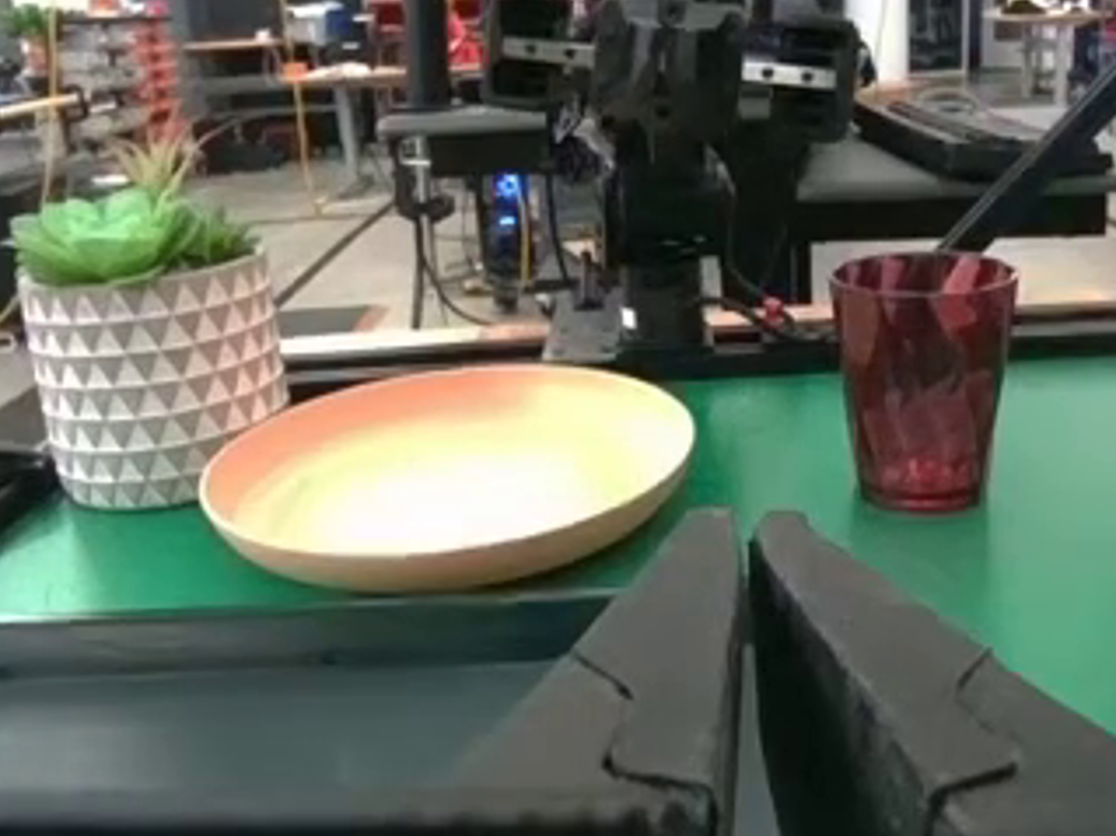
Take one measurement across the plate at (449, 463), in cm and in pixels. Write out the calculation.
True span ≈ 23.6 cm
Opposite edges: (200, 503), (692, 458)
Span in the image = √((692 - 200)² + (503 - 458)²) = 494 px
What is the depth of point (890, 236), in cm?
115.8
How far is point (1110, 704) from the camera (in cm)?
40.3
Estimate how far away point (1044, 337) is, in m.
0.79
